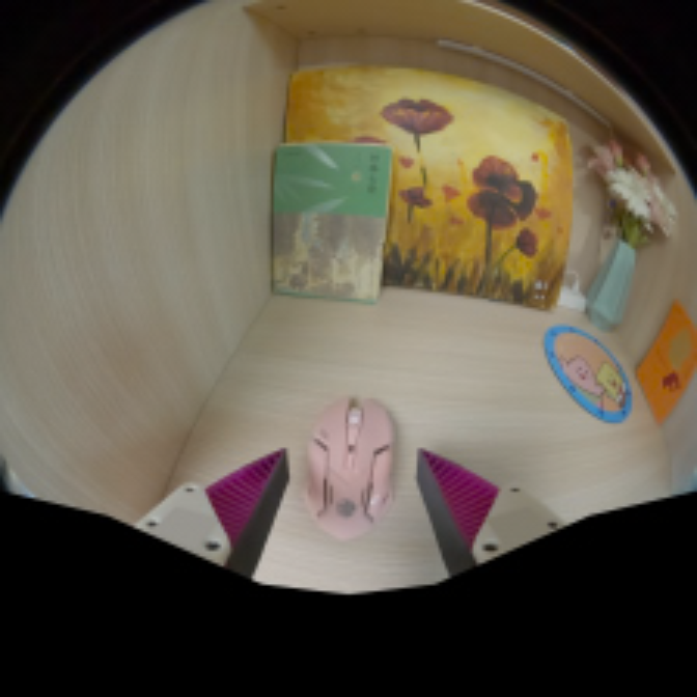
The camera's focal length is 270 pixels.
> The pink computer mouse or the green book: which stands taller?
the green book
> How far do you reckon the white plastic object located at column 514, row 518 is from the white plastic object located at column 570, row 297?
around 55.5 cm
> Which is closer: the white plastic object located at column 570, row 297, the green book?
the green book
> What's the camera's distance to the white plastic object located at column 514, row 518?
around 7.1 cm
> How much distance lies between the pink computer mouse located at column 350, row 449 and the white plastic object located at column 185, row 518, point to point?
around 13.2 cm
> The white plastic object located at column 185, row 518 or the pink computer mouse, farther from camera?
the pink computer mouse
